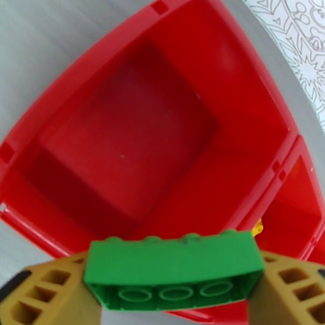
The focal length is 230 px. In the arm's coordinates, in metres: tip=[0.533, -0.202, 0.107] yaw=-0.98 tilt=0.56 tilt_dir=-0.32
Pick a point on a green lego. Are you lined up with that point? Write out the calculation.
Green lego: at (173, 267)
Spot straight below the gripper: (174, 265)
Error right in the image ≈ -0.011 m
Error up in the image ≈ 0.016 m
Image right, in the arm's axes = (cos(yaw), sin(yaw)) = (cos(-0.98), sin(-0.98)) = (0.557, -0.830)
Image up, in the arm's axes = (-sin(yaw), cos(yaw)) = (0.830, 0.557)
Move = error right × image right + error up × image up = -0.011 × (0.557, -0.830) + 0.016 × (0.830, 0.557) = (0.007, 0.018) m
Target = tip + move = (0.533, -0.202) + (0.007, 0.018) = (0.540, -0.184) m
Distance to move = √(0.007² + 0.018²) = 0.019 m
Lined up (within 0.02 m)? 0.019 < 0.02, so yes
